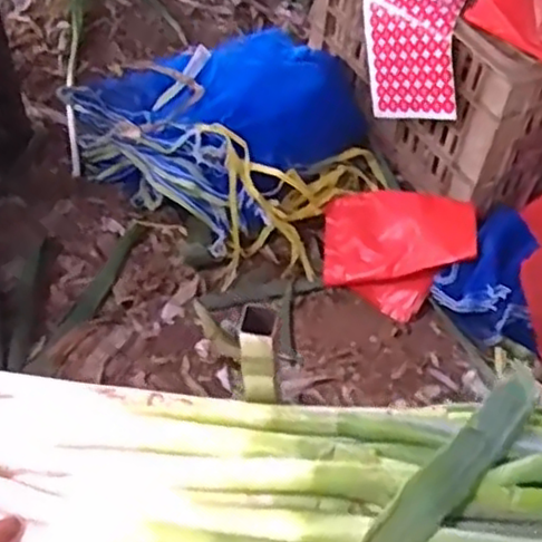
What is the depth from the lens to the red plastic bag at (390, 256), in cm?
107.7
